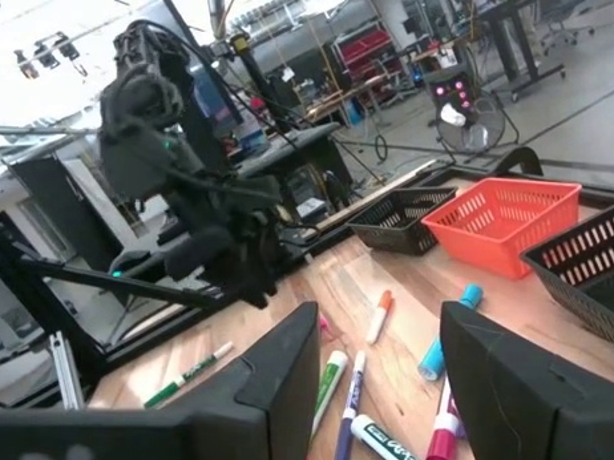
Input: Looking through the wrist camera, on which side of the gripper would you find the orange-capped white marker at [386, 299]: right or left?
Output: right
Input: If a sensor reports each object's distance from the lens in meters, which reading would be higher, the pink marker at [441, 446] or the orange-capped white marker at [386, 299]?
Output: the orange-capped white marker
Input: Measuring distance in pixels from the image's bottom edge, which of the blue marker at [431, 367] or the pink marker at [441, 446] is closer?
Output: the pink marker
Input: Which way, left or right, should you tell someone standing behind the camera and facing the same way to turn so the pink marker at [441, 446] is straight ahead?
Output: right
